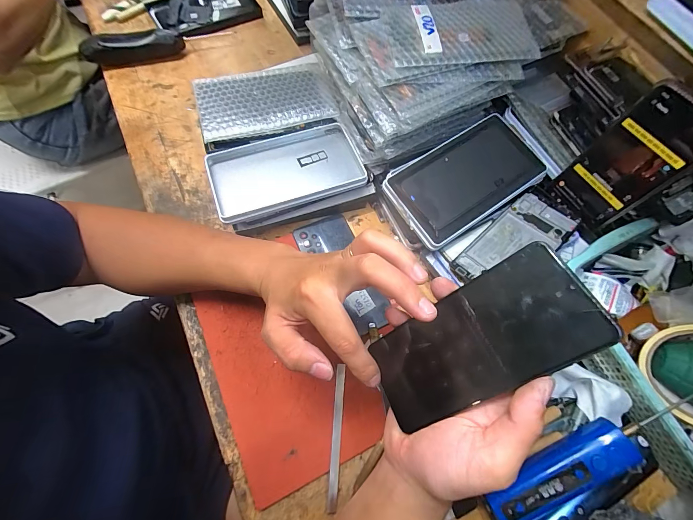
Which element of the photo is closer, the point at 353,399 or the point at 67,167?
the point at 353,399

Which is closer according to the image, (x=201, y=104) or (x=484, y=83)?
(x=484, y=83)

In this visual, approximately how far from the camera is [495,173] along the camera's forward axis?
1.206ft

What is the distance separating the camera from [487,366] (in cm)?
20.8

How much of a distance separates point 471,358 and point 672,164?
266mm

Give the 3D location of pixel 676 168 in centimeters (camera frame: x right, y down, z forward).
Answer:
(29.7, -8.2, 28.0)

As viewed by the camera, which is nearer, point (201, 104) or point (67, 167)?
point (201, 104)

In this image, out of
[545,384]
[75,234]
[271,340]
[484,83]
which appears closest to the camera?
[545,384]

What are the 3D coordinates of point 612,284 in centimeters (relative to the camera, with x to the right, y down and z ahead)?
(28.5, 2.6, 33.3)

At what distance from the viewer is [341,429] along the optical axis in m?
0.31

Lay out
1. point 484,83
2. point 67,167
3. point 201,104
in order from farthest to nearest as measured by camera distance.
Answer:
1. point 67,167
2. point 201,104
3. point 484,83

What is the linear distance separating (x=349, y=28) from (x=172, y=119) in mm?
279

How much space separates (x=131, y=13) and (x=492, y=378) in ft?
2.38

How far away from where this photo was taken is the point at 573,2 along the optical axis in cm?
36.6

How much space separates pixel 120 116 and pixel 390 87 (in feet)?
1.25

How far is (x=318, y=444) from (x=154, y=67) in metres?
0.57

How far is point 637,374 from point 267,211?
0.40 metres

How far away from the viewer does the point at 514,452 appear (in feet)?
0.60

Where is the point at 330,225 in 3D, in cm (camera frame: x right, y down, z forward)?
(-2.0, -4.4, 40.2)

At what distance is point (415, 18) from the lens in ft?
1.10

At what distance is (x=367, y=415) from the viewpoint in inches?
12.62

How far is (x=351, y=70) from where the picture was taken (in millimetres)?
362

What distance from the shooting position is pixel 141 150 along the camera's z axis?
42.6 centimetres
